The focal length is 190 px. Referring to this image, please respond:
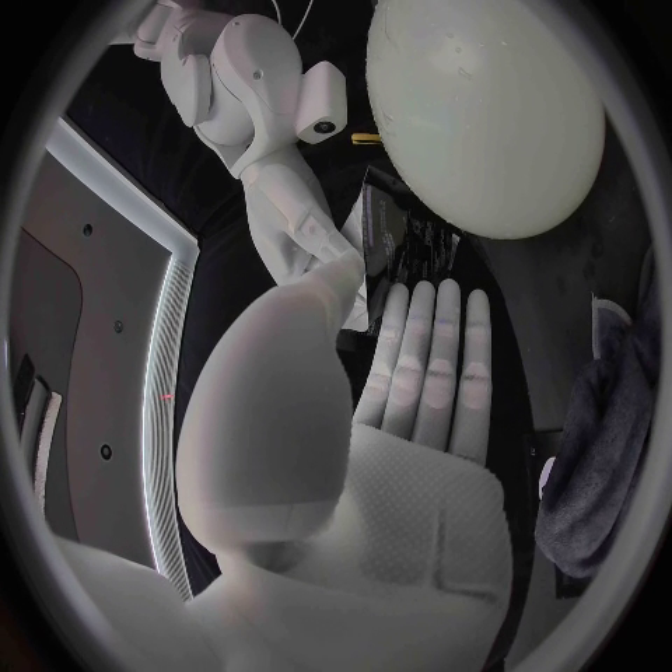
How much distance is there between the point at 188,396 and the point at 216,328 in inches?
15.12

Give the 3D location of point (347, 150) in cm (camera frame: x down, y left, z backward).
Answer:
(-71.7, -4.6, -75.2)

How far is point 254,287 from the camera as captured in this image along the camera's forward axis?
0.828 metres

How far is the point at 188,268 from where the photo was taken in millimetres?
1107

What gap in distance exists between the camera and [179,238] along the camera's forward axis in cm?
104.8

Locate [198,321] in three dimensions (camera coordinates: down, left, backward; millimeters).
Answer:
(-76, 851, -978)

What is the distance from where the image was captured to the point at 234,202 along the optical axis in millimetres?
1049

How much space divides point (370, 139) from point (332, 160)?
73.7 cm

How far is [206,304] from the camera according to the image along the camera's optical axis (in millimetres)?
975

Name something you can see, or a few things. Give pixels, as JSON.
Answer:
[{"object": "dark flat packet", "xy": [406, 245]}]

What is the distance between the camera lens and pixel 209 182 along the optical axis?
89.8cm

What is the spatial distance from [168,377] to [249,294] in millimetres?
751

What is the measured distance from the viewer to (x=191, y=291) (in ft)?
3.614

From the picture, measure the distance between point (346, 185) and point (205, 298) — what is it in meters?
0.951

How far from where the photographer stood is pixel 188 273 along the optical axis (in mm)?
1103
